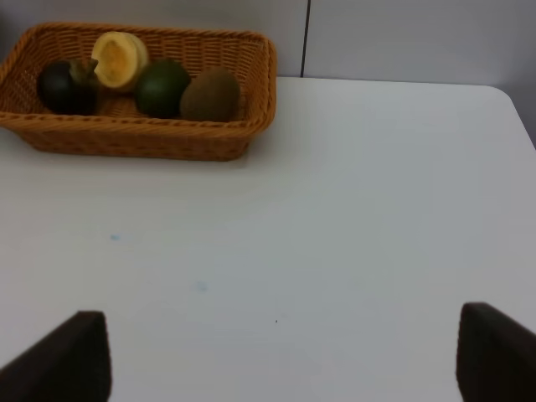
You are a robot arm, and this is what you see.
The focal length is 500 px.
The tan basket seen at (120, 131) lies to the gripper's left.
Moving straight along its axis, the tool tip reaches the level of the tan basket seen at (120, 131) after 373 millimetres.
